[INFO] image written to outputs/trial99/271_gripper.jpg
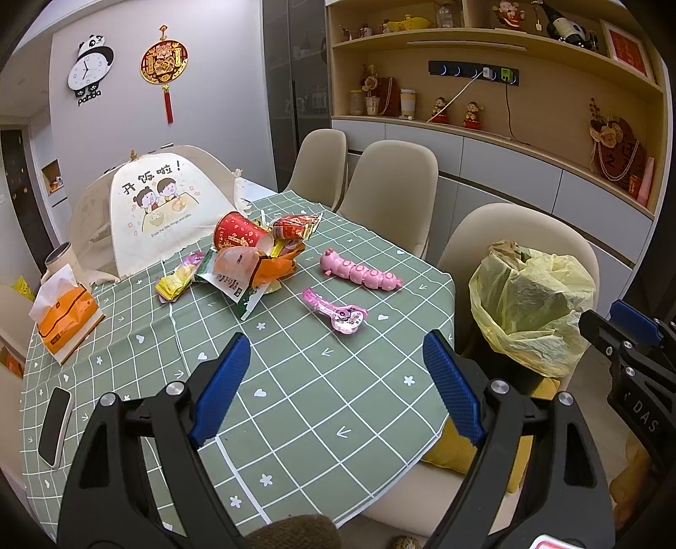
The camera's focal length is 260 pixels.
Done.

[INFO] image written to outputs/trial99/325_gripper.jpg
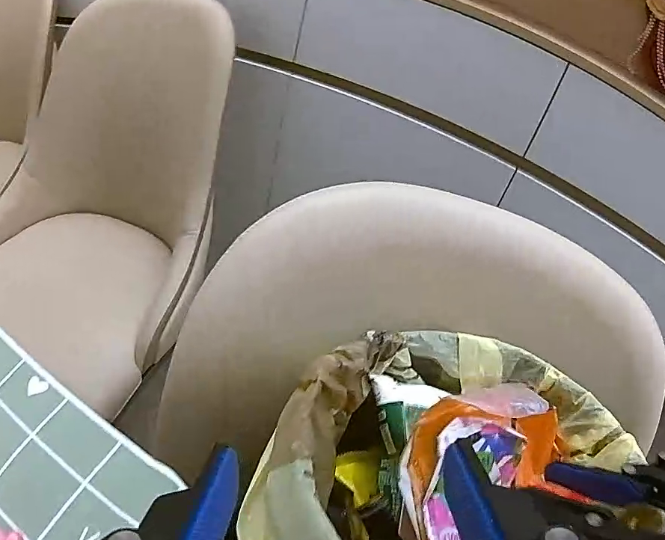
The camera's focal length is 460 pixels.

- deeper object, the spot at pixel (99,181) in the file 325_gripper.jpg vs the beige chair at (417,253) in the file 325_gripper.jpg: the spot at pixel (99,181) in the file 325_gripper.jpg
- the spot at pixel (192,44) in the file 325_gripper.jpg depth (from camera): 63.9 cm
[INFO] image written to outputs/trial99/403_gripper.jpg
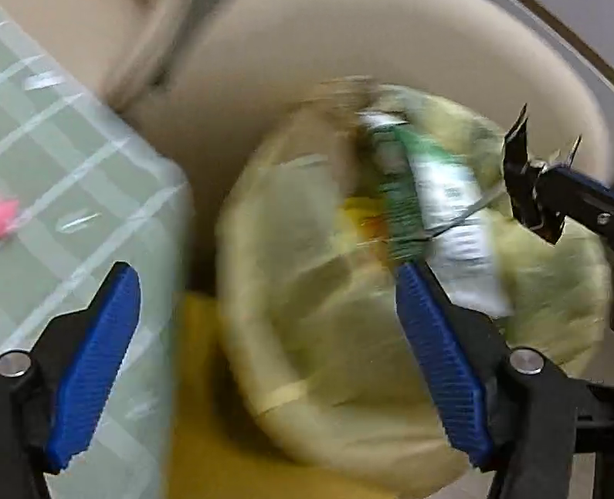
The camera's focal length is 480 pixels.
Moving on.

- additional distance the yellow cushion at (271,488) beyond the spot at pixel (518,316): 12.9 cm
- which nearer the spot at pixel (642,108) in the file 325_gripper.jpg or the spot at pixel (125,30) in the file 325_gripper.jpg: the spot at pixel (642,108) in the file 325_gripper.jpg
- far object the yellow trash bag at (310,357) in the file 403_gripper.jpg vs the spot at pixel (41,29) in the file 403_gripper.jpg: the spot at pixel (41,29) in the file 403_gripper.jpg
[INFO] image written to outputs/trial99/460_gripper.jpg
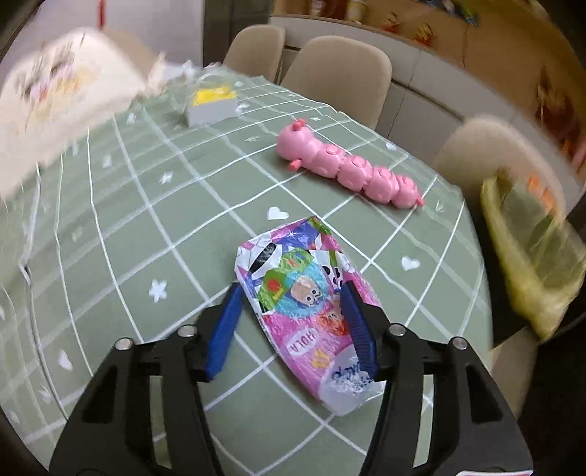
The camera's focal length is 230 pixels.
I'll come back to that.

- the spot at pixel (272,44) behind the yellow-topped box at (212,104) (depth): 59.1 cm
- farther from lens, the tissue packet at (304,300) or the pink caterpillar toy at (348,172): the pink caterpillar toy
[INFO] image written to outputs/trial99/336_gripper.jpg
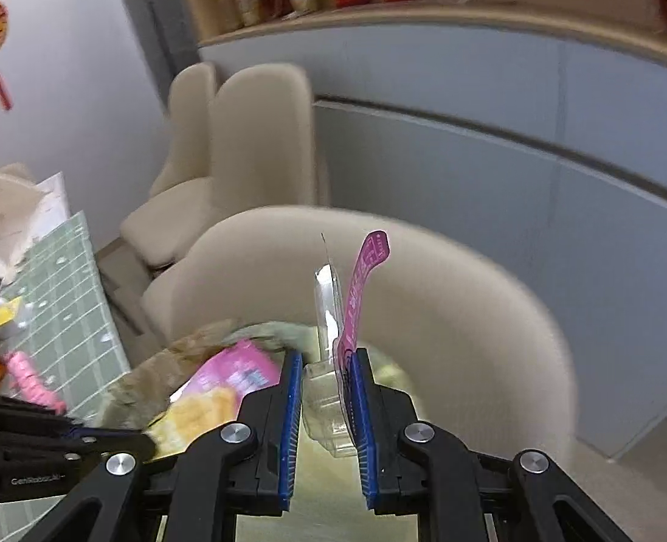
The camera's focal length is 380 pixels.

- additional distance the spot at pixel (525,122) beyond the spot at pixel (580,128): 7.4 cm
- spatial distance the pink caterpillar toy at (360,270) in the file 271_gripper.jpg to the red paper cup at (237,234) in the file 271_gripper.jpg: 20.3 cm
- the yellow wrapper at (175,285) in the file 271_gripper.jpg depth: 41.3 cm
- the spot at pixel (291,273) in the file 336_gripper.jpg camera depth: 27.5 cm
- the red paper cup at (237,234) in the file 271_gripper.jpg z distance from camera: 37.9 cm
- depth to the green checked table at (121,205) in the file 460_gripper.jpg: 15.3 cm
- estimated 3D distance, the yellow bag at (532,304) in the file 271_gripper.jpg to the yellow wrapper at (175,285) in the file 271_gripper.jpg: 57.9 cm
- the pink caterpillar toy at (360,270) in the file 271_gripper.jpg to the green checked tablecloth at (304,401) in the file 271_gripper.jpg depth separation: 15.1 cm
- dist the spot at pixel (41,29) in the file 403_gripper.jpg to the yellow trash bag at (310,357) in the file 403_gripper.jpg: 76.2 cm
